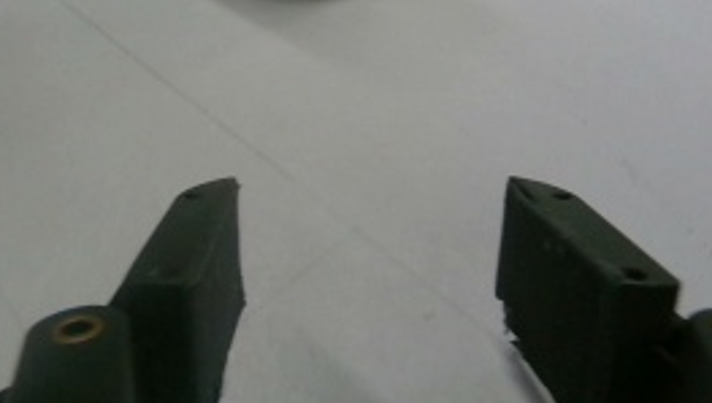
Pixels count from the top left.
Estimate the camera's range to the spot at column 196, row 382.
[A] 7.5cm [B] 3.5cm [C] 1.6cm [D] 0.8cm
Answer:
A
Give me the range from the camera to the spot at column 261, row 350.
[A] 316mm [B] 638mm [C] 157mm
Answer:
C
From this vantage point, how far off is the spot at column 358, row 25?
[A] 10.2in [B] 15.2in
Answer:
A
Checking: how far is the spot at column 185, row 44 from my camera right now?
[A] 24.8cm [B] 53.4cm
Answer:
A
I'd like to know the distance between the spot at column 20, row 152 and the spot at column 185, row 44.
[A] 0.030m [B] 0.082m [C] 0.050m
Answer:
B
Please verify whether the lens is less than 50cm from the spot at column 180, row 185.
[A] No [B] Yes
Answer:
B
